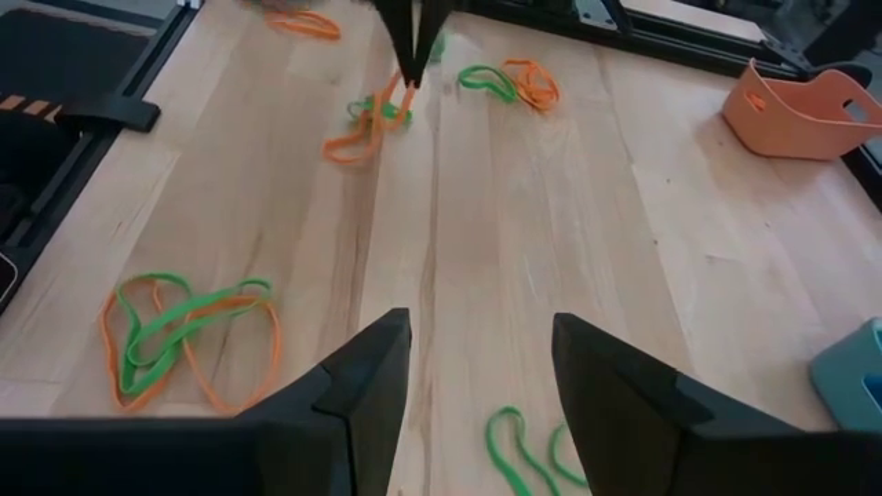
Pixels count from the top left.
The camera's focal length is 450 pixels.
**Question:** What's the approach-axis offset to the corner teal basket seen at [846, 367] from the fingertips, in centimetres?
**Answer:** Roughly 16 cm.

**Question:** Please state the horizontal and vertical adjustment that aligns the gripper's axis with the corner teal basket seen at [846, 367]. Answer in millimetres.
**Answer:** 261 mm to the right, 124 mm down.

